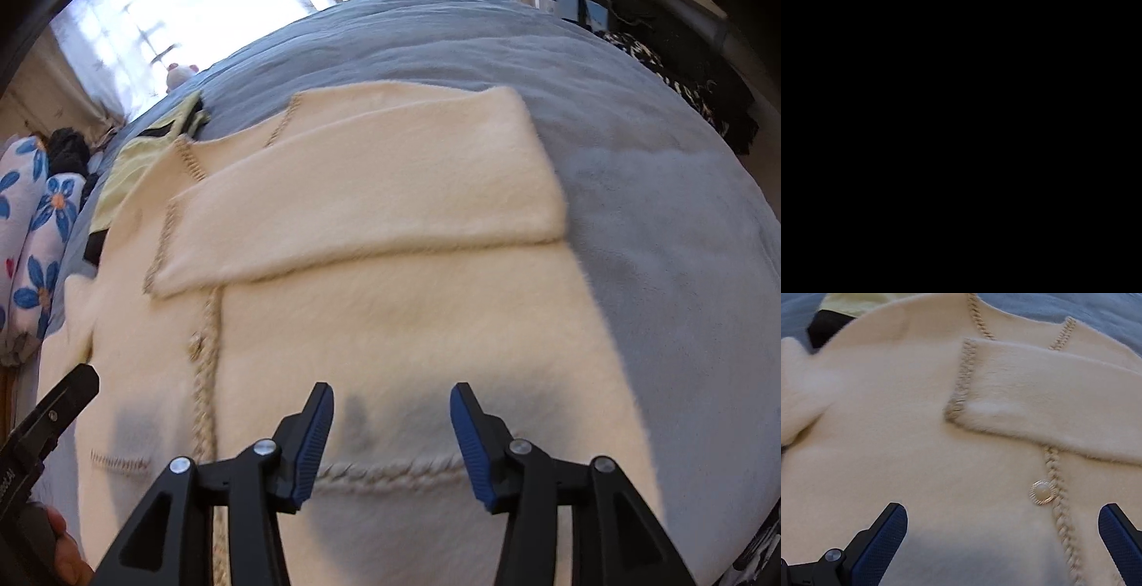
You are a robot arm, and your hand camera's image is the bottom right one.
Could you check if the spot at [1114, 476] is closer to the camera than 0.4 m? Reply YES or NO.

YES.

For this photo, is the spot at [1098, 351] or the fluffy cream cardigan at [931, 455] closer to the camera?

The fluffy cream cardigan at [931, 455].

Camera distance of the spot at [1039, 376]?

0.280 m.

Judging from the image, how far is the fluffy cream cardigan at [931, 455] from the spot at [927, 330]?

0.208 m.

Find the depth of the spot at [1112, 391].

0.275 m.

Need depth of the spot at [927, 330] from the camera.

0.329 m.

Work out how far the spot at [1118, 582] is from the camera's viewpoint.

0.143 m.

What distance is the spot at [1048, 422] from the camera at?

0.242 m.

